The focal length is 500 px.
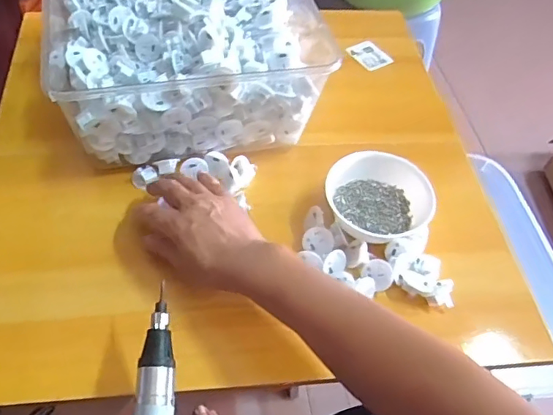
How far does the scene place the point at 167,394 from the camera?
39.2 centimetres

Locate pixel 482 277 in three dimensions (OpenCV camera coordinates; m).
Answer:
(0.233, 0.080, 0.591)

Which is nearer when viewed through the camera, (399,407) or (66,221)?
(399,407)

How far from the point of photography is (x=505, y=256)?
23.04 inches

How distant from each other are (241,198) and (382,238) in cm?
15.8

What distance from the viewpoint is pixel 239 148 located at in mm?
614

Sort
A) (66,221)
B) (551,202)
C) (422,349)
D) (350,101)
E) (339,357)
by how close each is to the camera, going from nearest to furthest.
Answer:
(422,349), (339,357), (66,221), (350,101), (551,202)

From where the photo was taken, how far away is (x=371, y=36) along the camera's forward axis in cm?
77.5

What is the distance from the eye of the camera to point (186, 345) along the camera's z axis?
472 millimetres

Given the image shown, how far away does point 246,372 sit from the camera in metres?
0.467

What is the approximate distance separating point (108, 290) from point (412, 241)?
0.323 m

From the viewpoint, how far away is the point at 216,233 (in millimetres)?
465

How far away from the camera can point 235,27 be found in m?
0.602

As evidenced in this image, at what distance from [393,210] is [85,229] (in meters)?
0.347

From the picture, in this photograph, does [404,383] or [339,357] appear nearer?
[404,383]

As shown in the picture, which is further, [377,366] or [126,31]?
[126,31]

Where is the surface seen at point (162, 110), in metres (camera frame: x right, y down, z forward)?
(-0.120, -0.101, 0.517)

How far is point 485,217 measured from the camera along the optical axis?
613 millimetres

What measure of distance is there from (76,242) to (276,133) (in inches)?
10.23

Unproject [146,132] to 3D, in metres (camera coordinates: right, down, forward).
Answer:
(-0.140, -0.081, 0.533)

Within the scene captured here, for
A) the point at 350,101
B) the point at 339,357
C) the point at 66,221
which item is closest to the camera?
the point at 339,357

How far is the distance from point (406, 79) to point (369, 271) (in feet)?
1.027

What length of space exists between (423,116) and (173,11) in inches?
13.89
